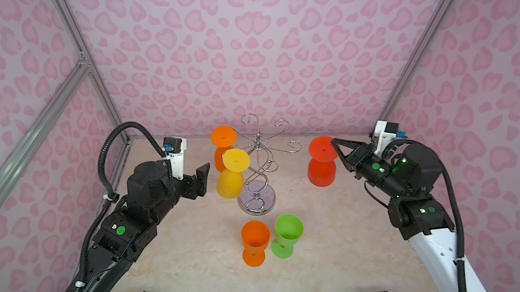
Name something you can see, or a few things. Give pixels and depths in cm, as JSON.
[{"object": "green plastic wine glass", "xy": [289, 228], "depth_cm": 82.4}, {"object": "chrome wire wine glass rack", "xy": [257, 196], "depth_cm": 99.5}]
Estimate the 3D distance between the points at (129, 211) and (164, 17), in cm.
68.2
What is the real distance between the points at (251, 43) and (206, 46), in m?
0.161
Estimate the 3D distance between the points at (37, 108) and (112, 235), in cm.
53.8
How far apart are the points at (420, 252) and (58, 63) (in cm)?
107.6
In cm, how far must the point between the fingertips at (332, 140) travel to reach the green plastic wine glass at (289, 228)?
32.0
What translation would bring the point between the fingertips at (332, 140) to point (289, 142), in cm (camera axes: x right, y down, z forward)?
-9.4, 0.1, 7.8
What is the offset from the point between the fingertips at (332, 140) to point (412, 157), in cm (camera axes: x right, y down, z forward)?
8.3, 4.3, -17.8
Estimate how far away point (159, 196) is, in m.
0.484
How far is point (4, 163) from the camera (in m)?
0.632
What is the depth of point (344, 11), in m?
0.859
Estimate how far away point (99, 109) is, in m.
1.063
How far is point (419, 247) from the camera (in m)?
0.476
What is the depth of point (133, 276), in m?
0.838
